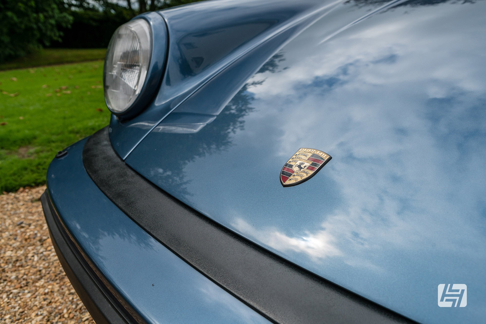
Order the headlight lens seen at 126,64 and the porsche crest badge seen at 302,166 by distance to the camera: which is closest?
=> The porsche crest badge
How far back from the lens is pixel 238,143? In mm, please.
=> About 535 mm
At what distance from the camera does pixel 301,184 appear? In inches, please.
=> About 18.3 in
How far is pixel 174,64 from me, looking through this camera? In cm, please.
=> About 68.3 cm
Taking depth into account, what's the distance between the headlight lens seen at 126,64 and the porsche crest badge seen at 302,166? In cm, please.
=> About 37.8 cm
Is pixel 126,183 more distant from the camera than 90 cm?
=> No
